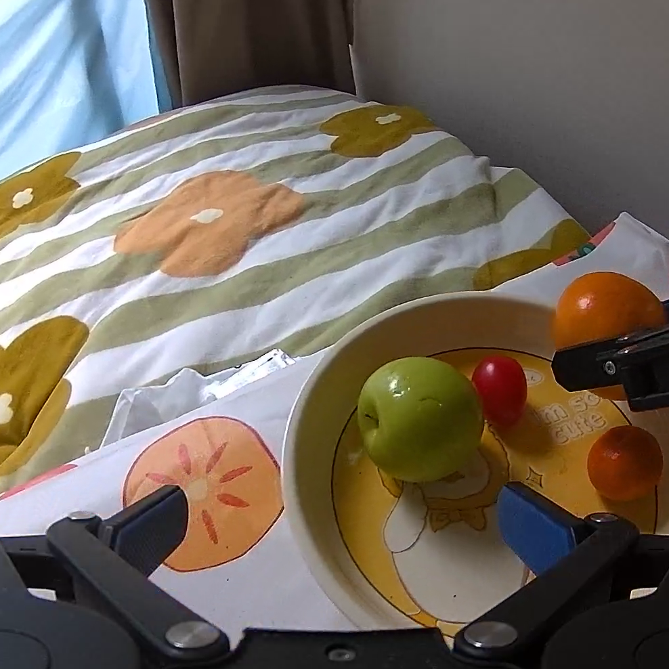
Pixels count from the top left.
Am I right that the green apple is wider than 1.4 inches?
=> Yes
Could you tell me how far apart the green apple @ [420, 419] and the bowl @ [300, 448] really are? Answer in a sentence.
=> Between the green apple and the bowl, the distance is 2 inches.
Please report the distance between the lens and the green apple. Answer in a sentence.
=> From where the picture was taken, the green apple is about 8 inches away.
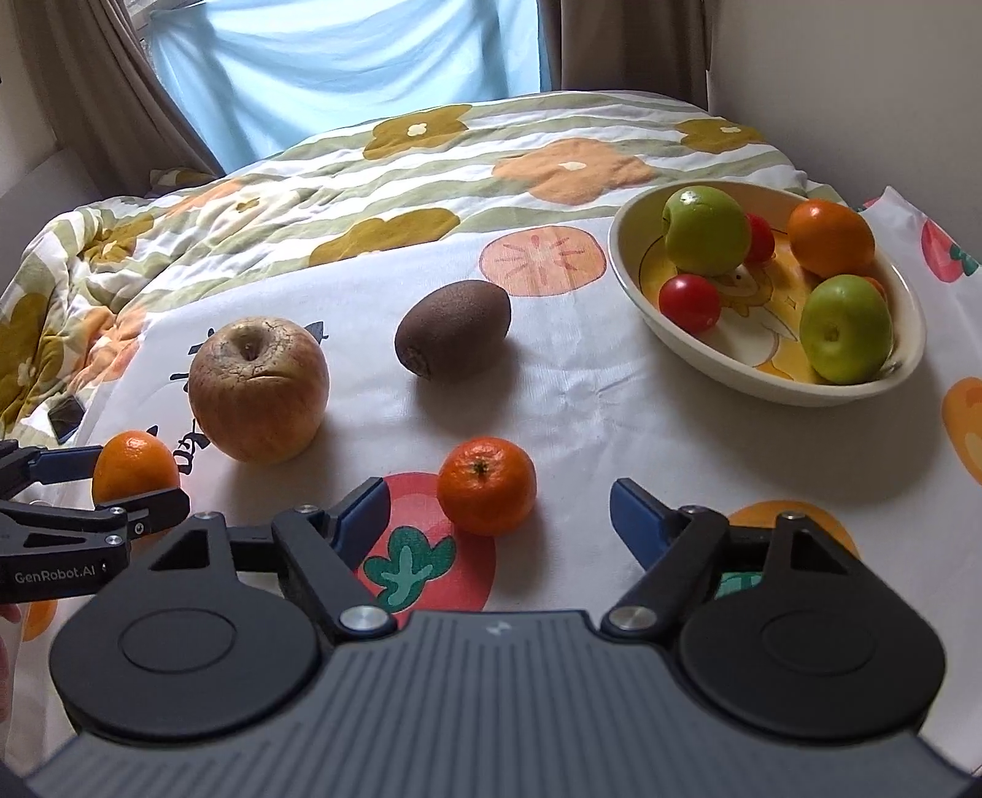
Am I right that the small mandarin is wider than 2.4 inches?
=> No
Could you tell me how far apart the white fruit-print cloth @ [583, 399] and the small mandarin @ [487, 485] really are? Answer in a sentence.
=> Between the white fruit-print cloth and the small mandarin, the distance is 3 inches.
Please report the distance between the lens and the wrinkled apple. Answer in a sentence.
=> From where the picture was taken, the wrinkled apple is about 7 inches away.
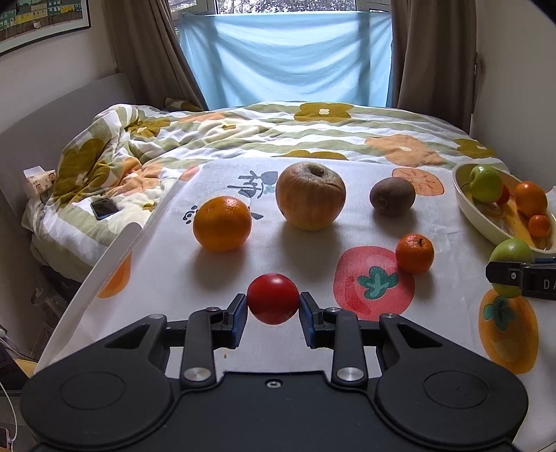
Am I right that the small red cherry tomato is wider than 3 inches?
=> No
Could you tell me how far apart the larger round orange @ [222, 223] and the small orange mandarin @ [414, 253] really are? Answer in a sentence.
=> Between the larger round orange and the small orange mandarin, the distance is 7 inches.
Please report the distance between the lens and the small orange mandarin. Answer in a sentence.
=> From where the picture was taken, the small orange mandarin is about 8 inches away.
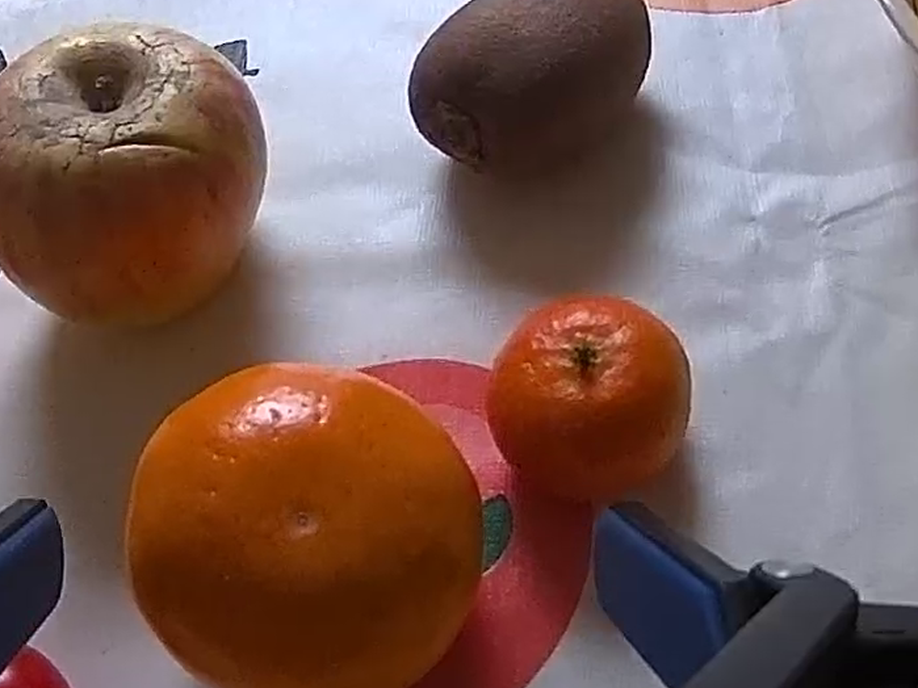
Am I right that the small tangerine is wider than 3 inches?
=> No
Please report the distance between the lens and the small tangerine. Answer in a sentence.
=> From where the picture was taken, the small tangerine is about 7 inches away.
